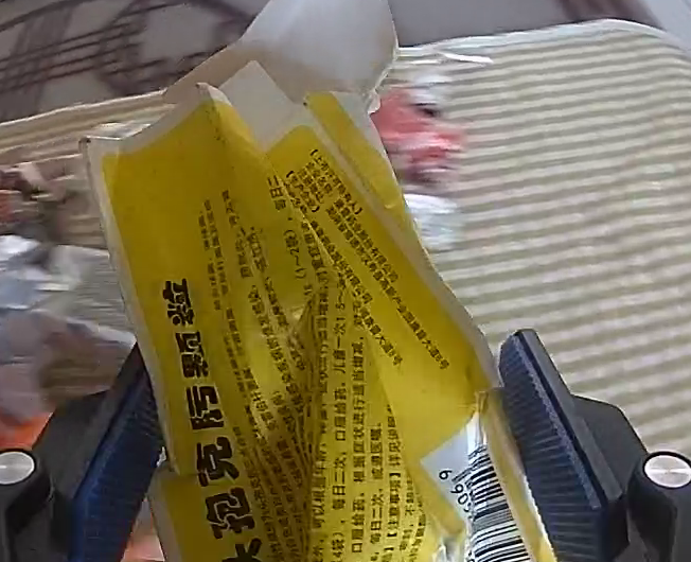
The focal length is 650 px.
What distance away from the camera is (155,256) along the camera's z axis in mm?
103

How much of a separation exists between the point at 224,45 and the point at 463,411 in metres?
0.376

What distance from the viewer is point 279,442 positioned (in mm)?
105

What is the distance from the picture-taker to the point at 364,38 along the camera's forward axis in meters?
0.131

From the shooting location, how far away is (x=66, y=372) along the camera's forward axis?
0.943 feet

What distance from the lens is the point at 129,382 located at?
99mm

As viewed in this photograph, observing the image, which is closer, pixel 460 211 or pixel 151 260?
pixel 151 260

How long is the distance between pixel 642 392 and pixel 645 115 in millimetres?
163

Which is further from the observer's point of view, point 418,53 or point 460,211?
point 418,53

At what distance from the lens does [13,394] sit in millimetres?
264

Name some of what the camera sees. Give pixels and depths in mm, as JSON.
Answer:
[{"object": "flattened yellow box", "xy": [326, 399], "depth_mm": 100}, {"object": "striped cloth", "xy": [601, 210], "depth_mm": 304}]

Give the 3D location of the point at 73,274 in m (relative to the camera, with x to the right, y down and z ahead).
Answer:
(-0.119, 0.000, 0.271)

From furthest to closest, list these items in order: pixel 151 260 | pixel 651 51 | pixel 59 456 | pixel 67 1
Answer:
pixel 67 1
pixel 651 51
pixel 151 260
pixel 59 456

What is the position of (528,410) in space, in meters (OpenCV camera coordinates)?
(0.030, 0.022, 0.103)

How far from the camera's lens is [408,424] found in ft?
0.347

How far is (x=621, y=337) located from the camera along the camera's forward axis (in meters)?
0.270

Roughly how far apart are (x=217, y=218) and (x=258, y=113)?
0.067 feet

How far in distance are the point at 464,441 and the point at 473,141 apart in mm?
254
